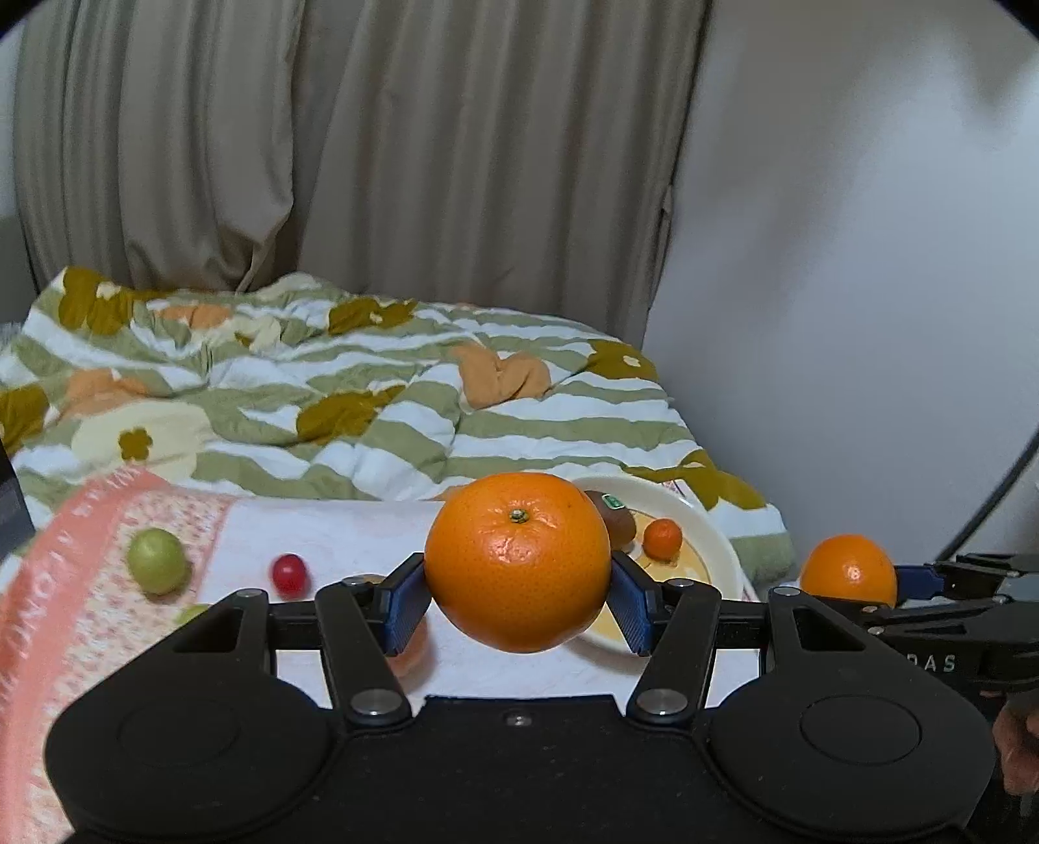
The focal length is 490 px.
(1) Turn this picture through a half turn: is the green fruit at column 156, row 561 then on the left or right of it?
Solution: right
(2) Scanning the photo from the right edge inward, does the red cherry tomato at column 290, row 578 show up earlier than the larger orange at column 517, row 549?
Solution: no
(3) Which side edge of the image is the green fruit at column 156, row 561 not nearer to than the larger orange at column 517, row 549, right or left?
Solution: right
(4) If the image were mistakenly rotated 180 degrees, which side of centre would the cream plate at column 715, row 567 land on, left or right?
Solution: left
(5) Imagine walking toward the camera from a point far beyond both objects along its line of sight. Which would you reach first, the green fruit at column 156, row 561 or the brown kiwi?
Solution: the brown kiwi
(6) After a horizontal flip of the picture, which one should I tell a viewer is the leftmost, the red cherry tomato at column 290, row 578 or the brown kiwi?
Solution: the brown kiwi
